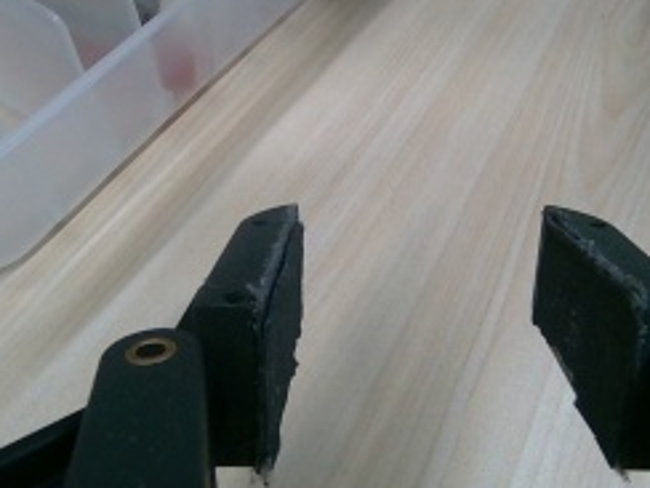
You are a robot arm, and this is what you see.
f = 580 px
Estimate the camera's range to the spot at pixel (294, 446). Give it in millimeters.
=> Depth: 163 mm.
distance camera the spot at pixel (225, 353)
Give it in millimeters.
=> 77 mm.
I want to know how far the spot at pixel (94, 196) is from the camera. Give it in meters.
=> 0.198 m, roughly.
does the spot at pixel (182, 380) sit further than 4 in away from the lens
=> No.
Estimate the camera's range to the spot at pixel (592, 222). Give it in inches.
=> About 3.6 in from the camera.
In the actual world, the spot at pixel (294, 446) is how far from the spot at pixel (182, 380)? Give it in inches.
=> About 4.1 in, straight-line.
